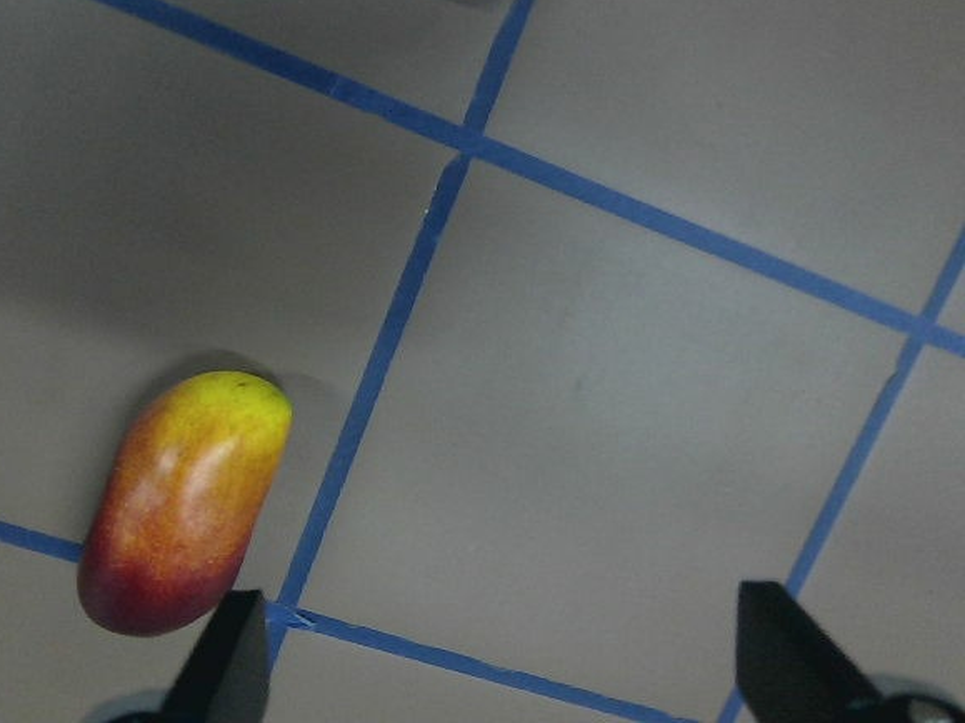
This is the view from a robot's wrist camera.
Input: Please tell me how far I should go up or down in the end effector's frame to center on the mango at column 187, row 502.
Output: down 2.5 cm
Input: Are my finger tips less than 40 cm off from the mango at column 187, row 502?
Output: yes
